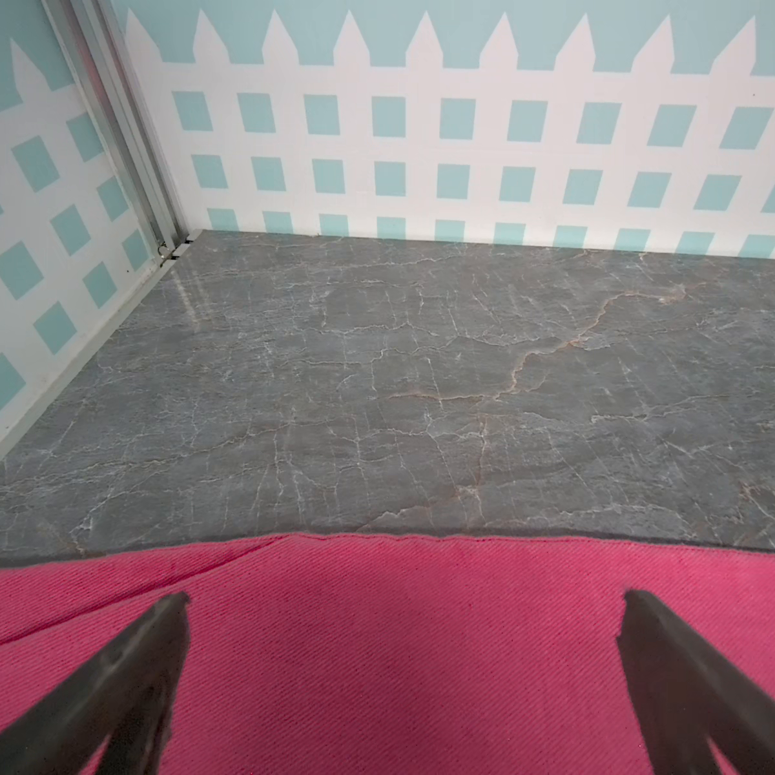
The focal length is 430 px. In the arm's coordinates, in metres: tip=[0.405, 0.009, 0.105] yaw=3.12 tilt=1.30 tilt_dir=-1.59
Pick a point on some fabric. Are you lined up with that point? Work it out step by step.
Fabric: at (378, 652)
Going straight down, the gripper lands at: (409, 728)
Offset right in the image ≈ -0.012 m
Offset up in the image ≈ 0.024 m
Image right, in the arm's axes = (cos(yaw), sin(yaw)) = (cos(3.12), sin(3.12)) = (-1.000, 0.022)
Image up, in the arm's axes = (-sin(yaw), cos(yaw)) = (-0.022, -1.000)
Move = offset right · image right + offset up · image up = -0.012 · (-1.000, 0.022) + 0.024 · (-0.022, -1.000) = (0.011, -0.024) m
Goal = tip + move = (0.405, 0.009) + (0.011, -0.024) = (0.416, -0.015) m
Distance to move = √(0.011² + (-0.024)²) = 0.026 m
Lined up (within 0.02 m)? 0.026 ≥ 0.02, so no
